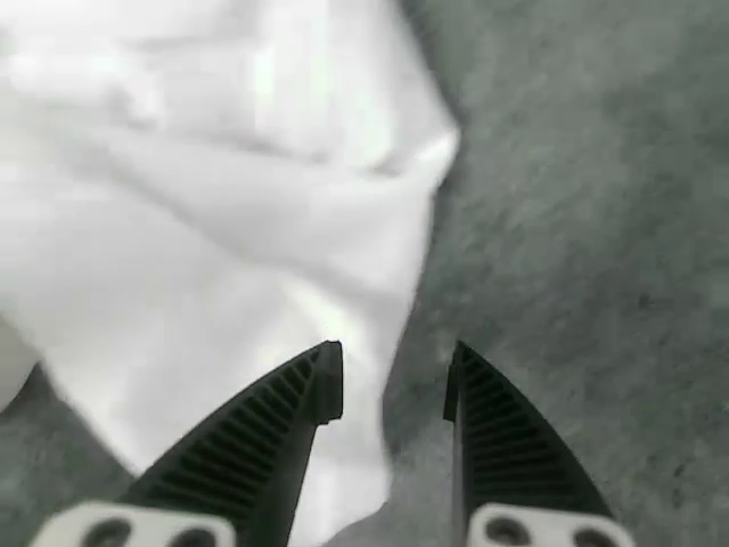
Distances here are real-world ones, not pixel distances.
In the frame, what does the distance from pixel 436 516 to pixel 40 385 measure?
0.480ft

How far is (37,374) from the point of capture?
0.578ft

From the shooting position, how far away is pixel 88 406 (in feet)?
0.584

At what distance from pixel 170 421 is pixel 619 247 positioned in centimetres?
16.2

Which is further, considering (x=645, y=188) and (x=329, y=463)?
(x=329, y=463)

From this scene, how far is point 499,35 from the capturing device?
15.2 cm

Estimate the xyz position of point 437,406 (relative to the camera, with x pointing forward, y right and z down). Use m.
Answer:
(0.178, 0.022, 0.046)

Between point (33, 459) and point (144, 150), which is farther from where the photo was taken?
point (33, 459)

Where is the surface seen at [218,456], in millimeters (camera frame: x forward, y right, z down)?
(90, -28, 32)

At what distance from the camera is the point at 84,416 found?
17.9 cm

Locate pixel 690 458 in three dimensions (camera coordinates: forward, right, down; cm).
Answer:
(18.1, 11.1, 6.5)

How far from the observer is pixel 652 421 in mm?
178

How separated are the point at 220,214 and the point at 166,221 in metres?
0.017

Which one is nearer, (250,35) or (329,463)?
(250,35)

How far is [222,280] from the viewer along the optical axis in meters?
0.169

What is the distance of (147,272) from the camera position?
0.552 ft

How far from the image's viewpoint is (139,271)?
168 mm

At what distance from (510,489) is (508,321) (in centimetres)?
9.4

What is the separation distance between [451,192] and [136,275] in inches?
4.16

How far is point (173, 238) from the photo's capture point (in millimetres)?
166

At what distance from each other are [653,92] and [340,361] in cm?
12.3
